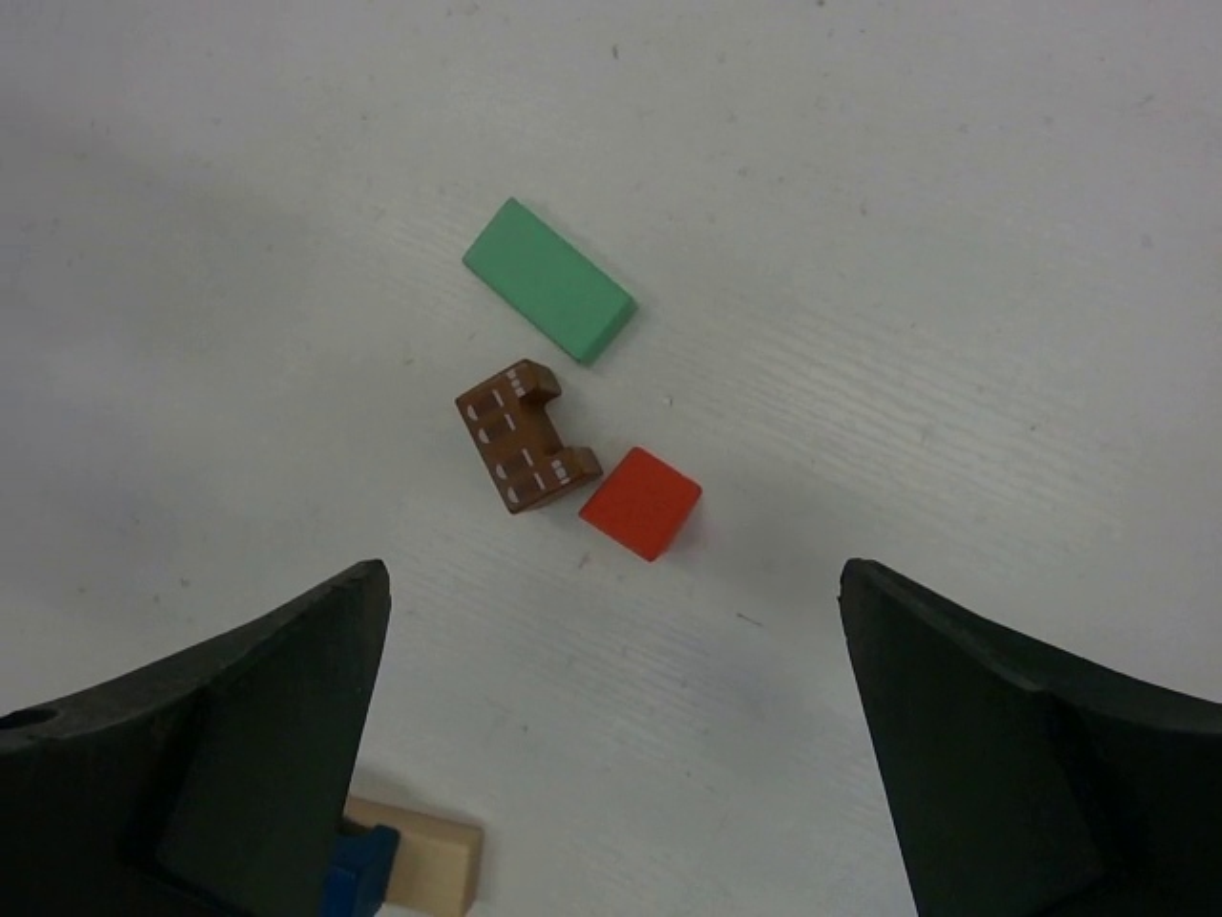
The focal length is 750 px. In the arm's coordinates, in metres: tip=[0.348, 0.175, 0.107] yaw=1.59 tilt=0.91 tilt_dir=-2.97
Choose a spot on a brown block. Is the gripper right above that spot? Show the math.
Brown block: pixel (537, 469)
Going straight down, the gripper lands at: (683, 529)
Gap right in the image ≈ -0.046 m
Gap up in the image ≈ 0.020 m
Image right, in the arm's axes = (cos(yaw), sin(yaw)) = (cos(1.59), sin(1.59)) = (-0.019, 1.000)
Image up, in the arm's axes = (-sin(yaw), cos(yaw)) = (-1.000, -0.019)
Move = gap right * image right + gap up * image up = -0.046 * (-0.019, 1.000) + 0.020 * (-1.000, -0.019) = (-0.019, -0.046) m
Target = tip + move = (0.348, 0.175) + (-0.019, -0.046) = (0.329, 0.129) m
Distance to move = sqrt((-0.019)^2 + (-0.046)^2) = 0.050 m
Lined up (within 0.02 m)? 0.050 >= 0.02, so no
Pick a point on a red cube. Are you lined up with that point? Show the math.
Red cube: pixel (642, 505)
Going straight down, the gripper lands at: (683, 529)
Gap right in the image ≈ -0.013 m
Gap up in the image ≈ 0.008 m
Image right, in the arm's axes = (cos(yaw), sin(yaw)) = (cos(1.59), sin(1.59)) = (-0.019, 1.000)
Image up, in the arm's axes = (-sin(yaw), cos(yaw)) = (-1.000, -0.019)
Move = gap right * image right + gap up * image up = -0.013 * (-0.019, 1.000) + 0.008 * (-1.000, -0.019) = (-0.008, -0.013) m
Target = tip + move = (0.348, 0.175) + (-0.008, -0.013) = (0.340, 0.162) m
Distance to move = sqrt((-0.008)^2 + (-0.013)^2) = 0.015 m
Lined up (within 0.02 m)? 0.015 < 0.02, so yes
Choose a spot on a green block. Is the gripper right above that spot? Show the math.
Green block: pixel (541, 276)
Going straight down, the gripper lands at: (683, 529)
Gap right in the image ≈ -0.048 m
Gap up in the image ≈ 0.087 m
Image right, in the arm's axes = (cos(yaw), sin(yaw)) = (cos(1.59), sin(1.59)) = (-0.019, 1.000)
Image up, in the arm's axes = (-sin(yaw), cos(yaw)) = (-1.000, -0.019)
Move = gap right * image right + gap up * image up = -0.048 * (-0.019, 1.000) + 0.087 * (-1.000, -0.019) = (-0.086, -0.050) m
Target = tip + move = (0.348, 0.175) + (-0.086, -0.050) = (0.262, 0.125) m
Distance to move = sqrt((-0.086)^2 + (-0.050)^2) = 0.099 m
Lined up (within 0.02 m)? 0.099 >= 0.02, so no
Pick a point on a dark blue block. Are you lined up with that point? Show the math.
Dark blue block: pixel (363, 858)
Going straight down, the gripper lands at: (683, 529)
Gap right in the image ≈ -0.108 m
Gap up in the image ≈ -0.114 m
Image right, in the arm's axes = (cos(yaw), sin(yaw)) = (cos(1.59), sin(1.59)) = (-0.019, 1.000)
Image up, in the arm's axes = (-sin(yaw), cos(yaw)) = (-1.000, -0.019)
Move = gap right * image right + gap up * image up = -0.108 * (-0.019, 1.000) + (-0.114) * (-1.000, -0.019) = (0.116, -0.106) m
Target = tip + move = (0.348, 0.175) + (0.116, -0.106) = (0.464, 0.069) m
Distance to move = sqrt(0.116^2 + (-0.106)^2) = 0.157 m
Lined up (within 0.02 m)? 0.157 >= 0.02, so no
